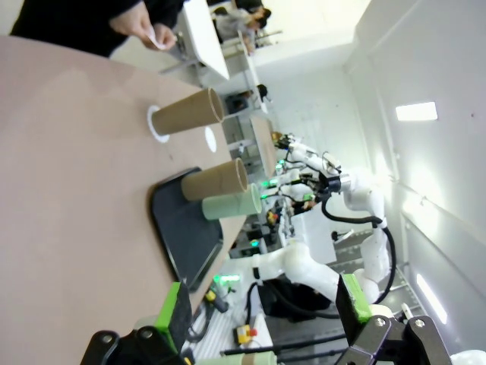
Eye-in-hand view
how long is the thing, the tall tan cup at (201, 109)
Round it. At full length, the tall tan cup at (201, 109) measures close to 17 centimetres.
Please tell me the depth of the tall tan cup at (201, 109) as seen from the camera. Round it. The tall tan cup at (201, 109) sits 59 centimetres from the camera.
